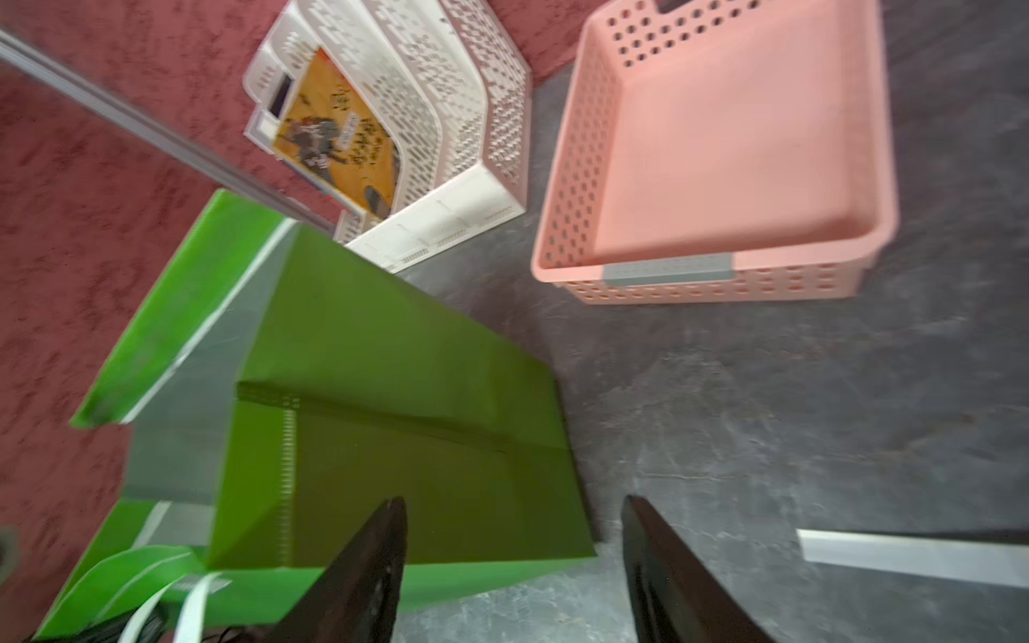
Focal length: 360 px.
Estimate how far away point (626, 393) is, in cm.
29.9
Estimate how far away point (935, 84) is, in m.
0.245
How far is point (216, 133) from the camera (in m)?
0.710
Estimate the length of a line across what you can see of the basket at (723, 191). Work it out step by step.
Actual size ≈ 22.0 cm
Edge pixels: (556, 152), (891, 152)
Size in pixels = 891 − 556 = 335 px
